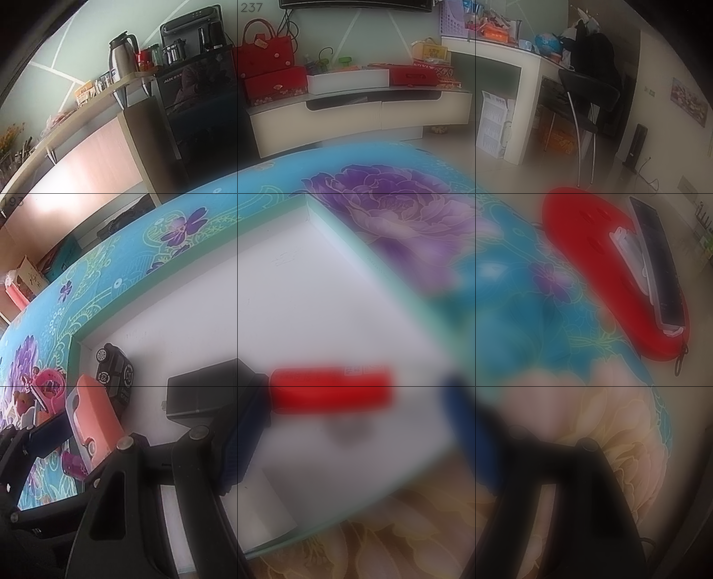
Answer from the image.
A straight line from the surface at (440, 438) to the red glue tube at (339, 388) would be 3.0 in long.
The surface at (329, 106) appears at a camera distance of 40.8 in.
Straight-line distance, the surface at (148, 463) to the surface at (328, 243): 8.4 in.
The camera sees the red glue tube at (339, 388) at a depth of 4.3 in.
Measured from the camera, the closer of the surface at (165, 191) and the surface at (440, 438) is the surface at (440, 438).
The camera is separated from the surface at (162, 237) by 10.6 in.
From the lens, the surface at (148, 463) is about 2.2 in away.
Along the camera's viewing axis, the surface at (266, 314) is 7.7 in out.
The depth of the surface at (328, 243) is 9.3 in.
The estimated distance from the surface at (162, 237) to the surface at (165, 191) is 33.2 in.
